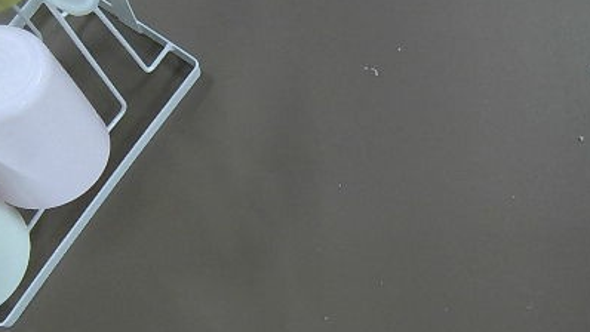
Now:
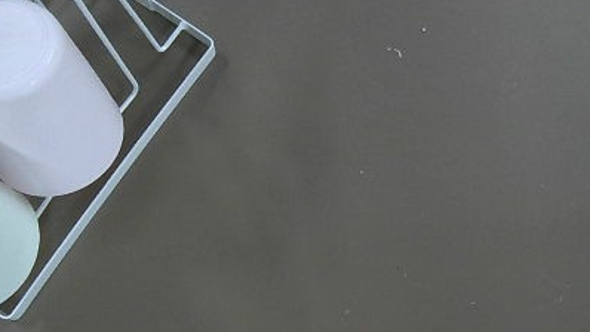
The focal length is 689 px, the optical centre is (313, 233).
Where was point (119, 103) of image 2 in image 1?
[107, 121]
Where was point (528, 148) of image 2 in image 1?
[499, 162]
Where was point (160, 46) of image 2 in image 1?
[147, 67]
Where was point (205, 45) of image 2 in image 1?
[190, 65]
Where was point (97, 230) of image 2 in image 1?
[86, 242]
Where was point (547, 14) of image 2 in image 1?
[517, 34]
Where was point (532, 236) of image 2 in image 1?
[503, 245]
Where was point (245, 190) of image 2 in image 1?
[228, 203]
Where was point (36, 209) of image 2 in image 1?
[28, 222]
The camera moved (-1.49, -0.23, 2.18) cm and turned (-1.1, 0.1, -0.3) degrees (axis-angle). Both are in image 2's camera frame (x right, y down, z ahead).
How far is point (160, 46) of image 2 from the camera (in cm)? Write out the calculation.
Same point in image 1: (147, 67)
Lens distortion: small
With the camera's turn undone = (147, 67) rotated by (1.1, -0.1, 0.3) degrees = (146, 52)
Disparity in x = 146 - 160 = -14 px
Pixels from centre = 146 - 313 = -167 px
Depth = (focal length * move right - pixels from centre * move ahead) / disparity = (689 * (-1.49) - (-167) * 2.18) / (-14) = (-1026.61 - (-364.06)) / (-14) = -662.55 / (-14) = 47.3 cm
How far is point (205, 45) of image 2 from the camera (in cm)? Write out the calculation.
Same point in image 1: (190, 65)
Lens distortion: small
With the camera's turn undone = (190, 65) rotated by (1.1, -0.1, 0.3) degrees = (189, 50)
Disparity in x = 189 - 205 = -16 px
Pixels from centre = 189 - 313 = -124 px
Depth = (focal length * move right - pixels from centre * move ahead) / disparity = (689 * (-1.49) - (-124) * 2.18) / (-16) = (-1026.61 - (-270.32)) / (-16) = -756.29 / (-16) = 47.3 cm
